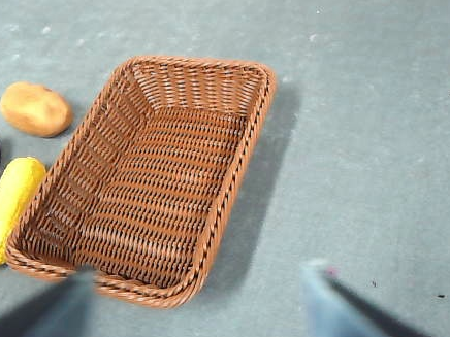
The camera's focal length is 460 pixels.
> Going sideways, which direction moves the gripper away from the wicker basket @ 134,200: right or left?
right
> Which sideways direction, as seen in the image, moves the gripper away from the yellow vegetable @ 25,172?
right
